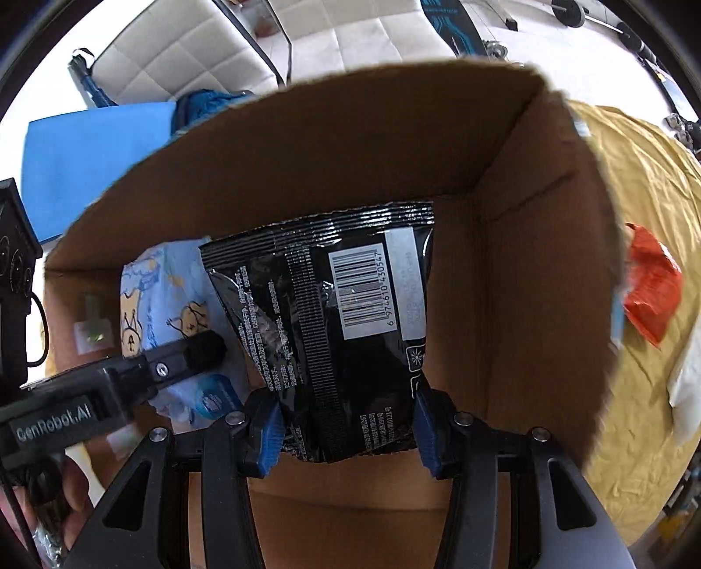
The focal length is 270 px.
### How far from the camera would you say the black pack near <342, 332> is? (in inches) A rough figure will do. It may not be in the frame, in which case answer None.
Roughly 3 inches from the viewpoint.

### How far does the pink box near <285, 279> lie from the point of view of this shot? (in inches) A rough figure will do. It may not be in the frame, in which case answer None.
None

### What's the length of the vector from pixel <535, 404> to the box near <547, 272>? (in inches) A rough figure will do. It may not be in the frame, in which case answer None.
The distance is about 2 inches.

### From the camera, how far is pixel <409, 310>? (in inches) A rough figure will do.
3 inches.

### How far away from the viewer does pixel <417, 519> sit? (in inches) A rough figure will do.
About 6 inches from the camera.

